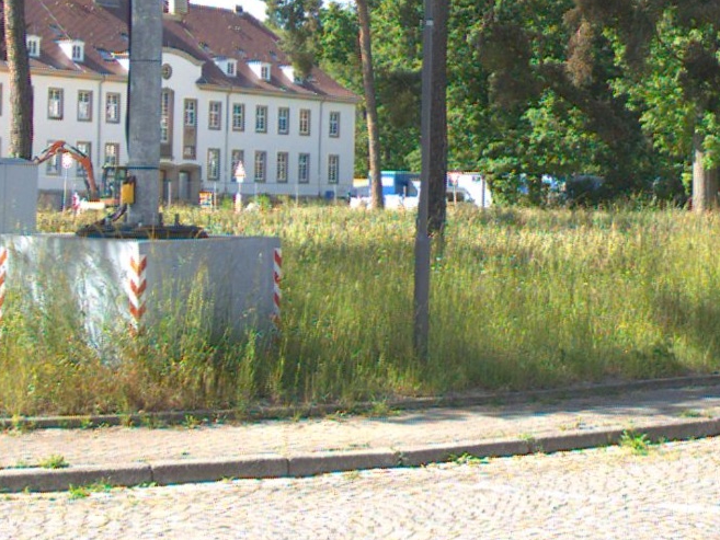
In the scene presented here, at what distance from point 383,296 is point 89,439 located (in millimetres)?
3360

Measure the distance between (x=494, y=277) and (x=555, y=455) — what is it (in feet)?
12.3

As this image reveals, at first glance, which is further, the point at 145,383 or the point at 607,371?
the point at 607,371

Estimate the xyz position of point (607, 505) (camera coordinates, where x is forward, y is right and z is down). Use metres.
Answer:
(8.95, 1.25, 1.13)

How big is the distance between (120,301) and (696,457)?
3842 millimetres

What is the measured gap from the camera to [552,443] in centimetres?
1134

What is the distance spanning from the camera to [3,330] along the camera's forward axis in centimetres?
1172

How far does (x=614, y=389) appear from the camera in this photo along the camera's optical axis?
1351 centimetres

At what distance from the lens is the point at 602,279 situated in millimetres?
15387

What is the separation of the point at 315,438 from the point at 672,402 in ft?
10.6

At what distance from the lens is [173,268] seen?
38.9 feet

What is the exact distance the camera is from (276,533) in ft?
26.7

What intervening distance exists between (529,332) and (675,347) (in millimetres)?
1295

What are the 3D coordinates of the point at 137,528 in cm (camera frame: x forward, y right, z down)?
(845, -104, 115)

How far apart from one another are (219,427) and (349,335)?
6.32 ft

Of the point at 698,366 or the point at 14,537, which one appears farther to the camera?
the point at 698,366

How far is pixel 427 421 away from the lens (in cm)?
1164

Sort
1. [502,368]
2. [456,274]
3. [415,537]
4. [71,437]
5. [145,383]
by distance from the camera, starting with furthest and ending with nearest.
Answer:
[456,274] > [502,368] > [145,383] > [71,437] > [415,537]

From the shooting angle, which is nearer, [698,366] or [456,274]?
[698,366]

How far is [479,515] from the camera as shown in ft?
28.4

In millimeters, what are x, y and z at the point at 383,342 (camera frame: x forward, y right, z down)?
(13080, 178, 504)

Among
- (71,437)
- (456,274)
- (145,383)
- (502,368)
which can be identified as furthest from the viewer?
(456,274)

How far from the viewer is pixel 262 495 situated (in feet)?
30.4
